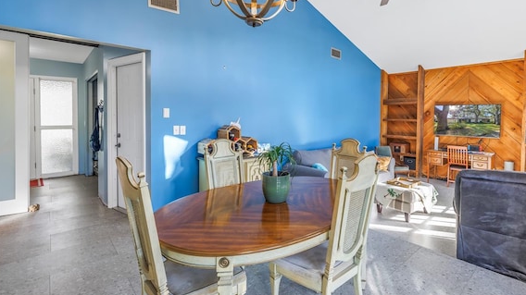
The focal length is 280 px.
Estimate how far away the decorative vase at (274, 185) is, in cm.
187.6
